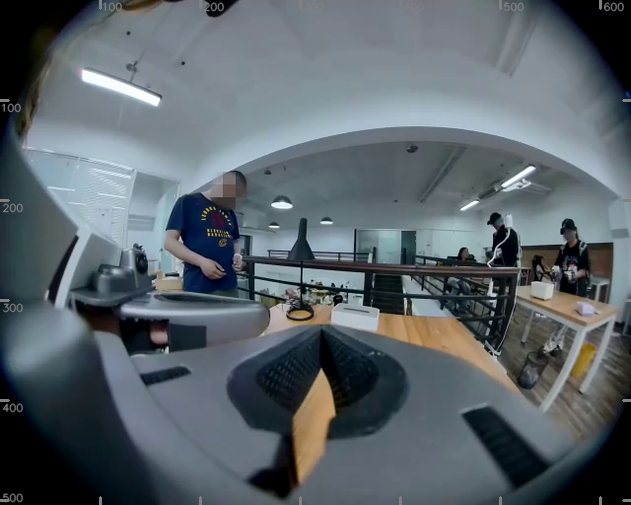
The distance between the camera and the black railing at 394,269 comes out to one hundred four centimetres.
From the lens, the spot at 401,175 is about three hundred forty-nine centimetres away.
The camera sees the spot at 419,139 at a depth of one hundred two centimetres.
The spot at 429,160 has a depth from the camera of two hundred seventy centimetres.
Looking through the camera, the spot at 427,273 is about ninety-six centimetres away.
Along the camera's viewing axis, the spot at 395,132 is one hundred one centimetres out.
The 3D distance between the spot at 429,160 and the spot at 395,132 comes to two hundred seventy-five centimetres.
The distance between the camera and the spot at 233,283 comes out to eighty-eight centimetres.
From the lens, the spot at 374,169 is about three hundred forty centimetres away.
